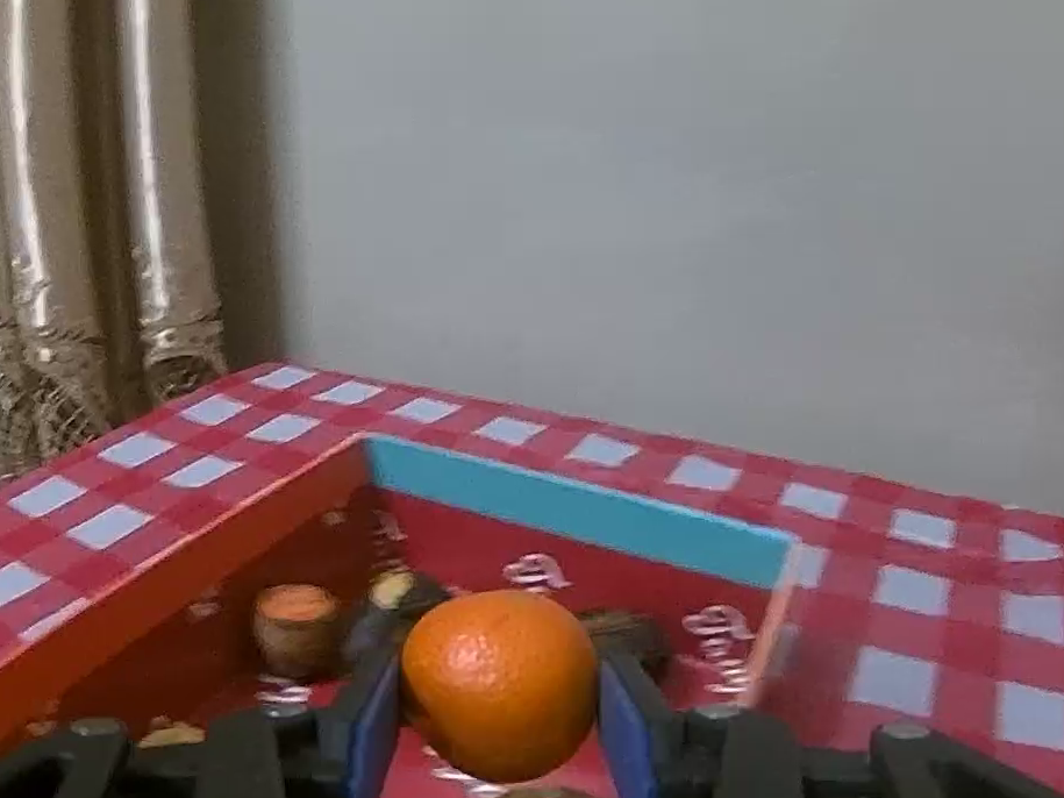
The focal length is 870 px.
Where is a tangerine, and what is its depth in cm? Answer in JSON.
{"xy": [500, 669], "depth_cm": 12.3}
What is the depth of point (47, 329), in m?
0.539
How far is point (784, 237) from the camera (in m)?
0.446
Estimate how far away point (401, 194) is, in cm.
55.6
